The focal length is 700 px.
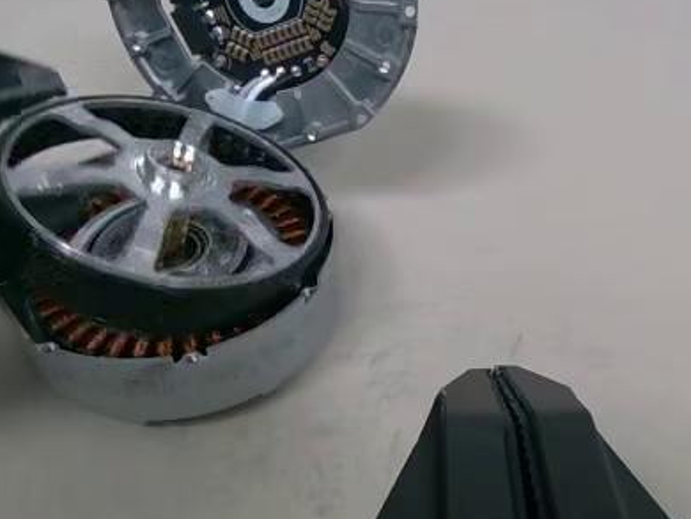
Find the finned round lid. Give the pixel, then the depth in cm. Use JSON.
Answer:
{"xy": [261, 4], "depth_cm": 22.1}

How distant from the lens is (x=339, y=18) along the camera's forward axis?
8.63 inches

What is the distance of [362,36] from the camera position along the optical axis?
0.217 m

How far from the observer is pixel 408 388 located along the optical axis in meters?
0.196

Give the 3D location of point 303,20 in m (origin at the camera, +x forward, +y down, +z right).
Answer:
(0.222, -0.073, -0.012)

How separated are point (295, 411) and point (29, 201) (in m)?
0.089

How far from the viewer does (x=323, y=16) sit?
8.62 inches

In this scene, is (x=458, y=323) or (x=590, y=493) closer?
(x=590, y=493)

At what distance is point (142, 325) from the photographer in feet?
0.582

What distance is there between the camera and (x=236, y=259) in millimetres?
200

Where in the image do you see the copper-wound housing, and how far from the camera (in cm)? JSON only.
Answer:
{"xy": [162, 353], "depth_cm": 17.8}

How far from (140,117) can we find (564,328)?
14.5 centimetres

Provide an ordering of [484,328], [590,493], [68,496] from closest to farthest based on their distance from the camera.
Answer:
[590,493] → [68,496] → [484,328]

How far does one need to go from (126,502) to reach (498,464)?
13.2 centimetres

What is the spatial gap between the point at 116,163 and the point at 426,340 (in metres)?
0.104

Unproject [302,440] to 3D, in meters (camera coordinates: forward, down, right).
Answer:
(0.186, 0.048, -0.011)

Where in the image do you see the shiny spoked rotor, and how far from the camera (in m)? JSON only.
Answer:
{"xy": [158, 190], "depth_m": 0.210}

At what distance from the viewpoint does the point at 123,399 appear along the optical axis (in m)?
0.178

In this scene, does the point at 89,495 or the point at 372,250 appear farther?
the point at 372,250

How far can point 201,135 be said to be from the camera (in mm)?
226
